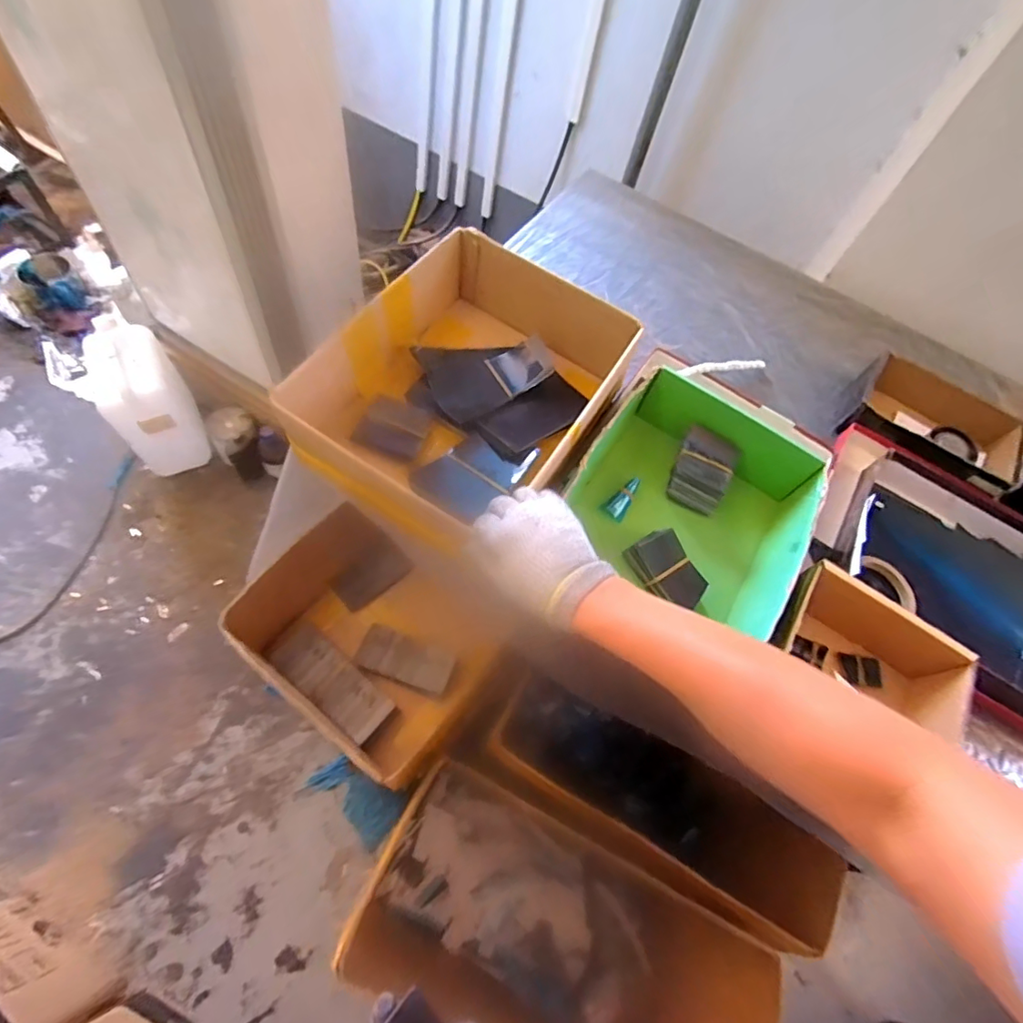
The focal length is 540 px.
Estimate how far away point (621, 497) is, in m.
0.64
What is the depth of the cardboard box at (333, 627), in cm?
84.0
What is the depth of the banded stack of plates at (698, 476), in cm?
66.7
